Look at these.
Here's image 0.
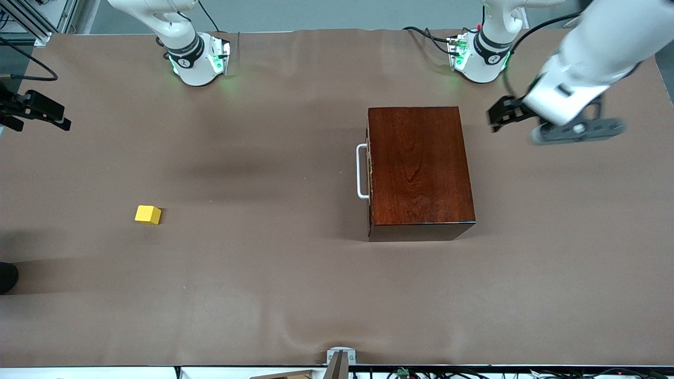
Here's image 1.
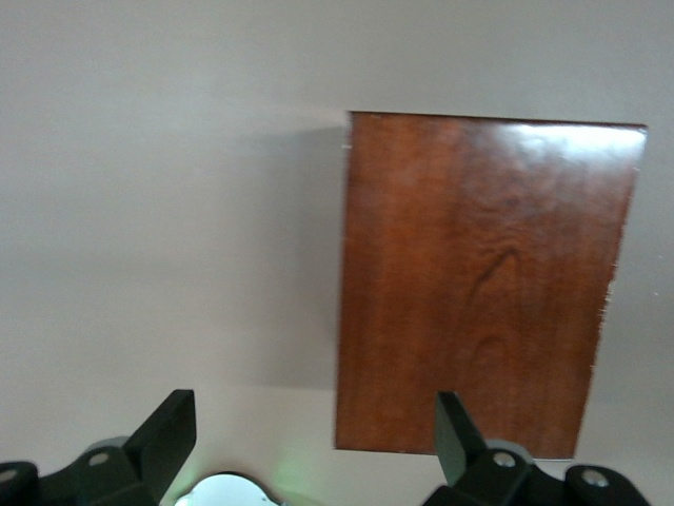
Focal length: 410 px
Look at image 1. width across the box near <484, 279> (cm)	25.2
